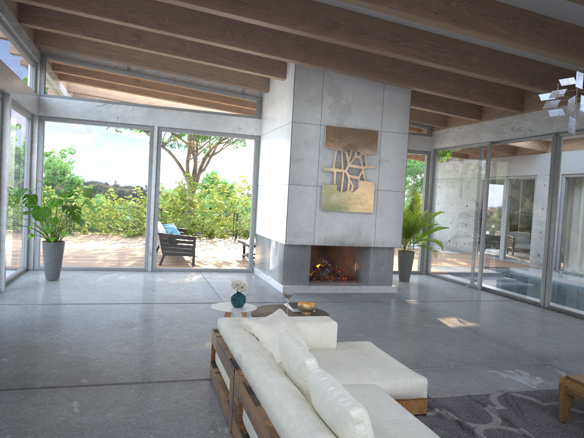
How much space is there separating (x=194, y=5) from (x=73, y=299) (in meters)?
4.04

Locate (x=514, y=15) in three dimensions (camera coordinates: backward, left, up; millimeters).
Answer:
(-5458, -2397, 2194)

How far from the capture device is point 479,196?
31.1 feet

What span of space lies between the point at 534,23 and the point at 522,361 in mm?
3610

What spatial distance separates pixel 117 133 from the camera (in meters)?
9.15

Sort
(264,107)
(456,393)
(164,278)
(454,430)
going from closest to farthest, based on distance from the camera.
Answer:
(454,430), (456,393), (164,278), (264,107)

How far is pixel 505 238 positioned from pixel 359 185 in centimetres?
290

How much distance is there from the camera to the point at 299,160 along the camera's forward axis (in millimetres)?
7930

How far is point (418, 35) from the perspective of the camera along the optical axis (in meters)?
6.43

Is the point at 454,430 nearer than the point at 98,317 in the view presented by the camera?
Yes

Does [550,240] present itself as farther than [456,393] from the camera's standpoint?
Yes

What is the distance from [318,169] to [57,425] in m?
5.62

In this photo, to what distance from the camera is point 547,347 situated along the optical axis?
5643 millimetres

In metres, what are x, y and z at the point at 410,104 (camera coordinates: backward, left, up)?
(-8.44, -1.97, 1.91)

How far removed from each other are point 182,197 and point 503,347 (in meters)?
6.21

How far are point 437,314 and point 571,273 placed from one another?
2261 mm

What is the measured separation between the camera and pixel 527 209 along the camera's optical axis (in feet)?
27.7

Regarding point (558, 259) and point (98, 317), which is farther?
point (558, 259)

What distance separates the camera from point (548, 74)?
705 centimetres

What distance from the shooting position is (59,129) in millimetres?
8860

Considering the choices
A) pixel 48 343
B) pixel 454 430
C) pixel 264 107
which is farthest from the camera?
pixel 264 107

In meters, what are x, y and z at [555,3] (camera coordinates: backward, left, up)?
(-5.27, -2.75, 2.24)

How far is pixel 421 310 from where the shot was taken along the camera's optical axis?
23.7 feet
